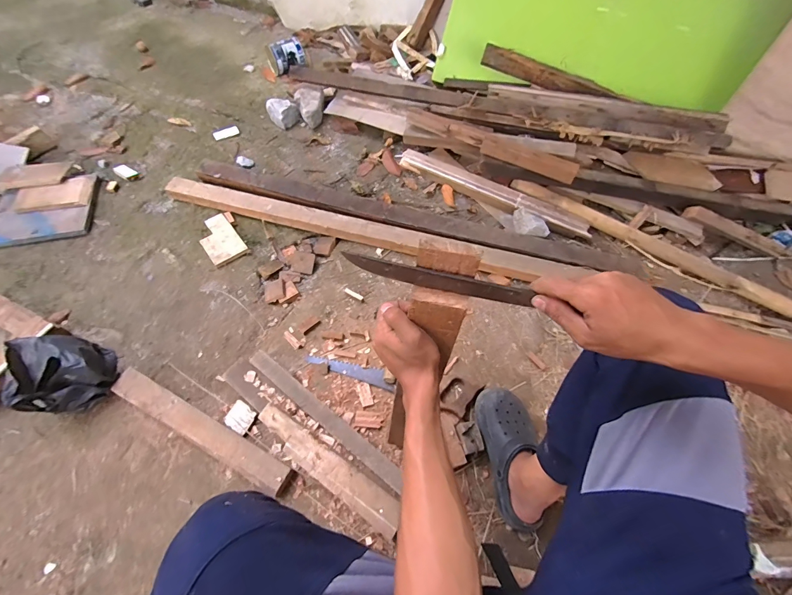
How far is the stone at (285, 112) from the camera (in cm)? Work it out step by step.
Endpoints: (267, 113), (300, 113)
Physical span ≈ 12.3 cm
Span in the image = 300 − 267 = 33 px
Focal length ≈ 360 px
Distance = focal length × physical span / span in the image = 360 × 12.3 / 33 = 134.2 cm
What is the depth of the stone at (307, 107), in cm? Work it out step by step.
Endpoints: (309, 86), (309, 128)
Physical span ≈ 16.3 cm
Span in the image = 128 − 86 = 42 px
Distance = focal length × physical span / span in the image = 360 × 16.3 / 42 = 139.7 cm
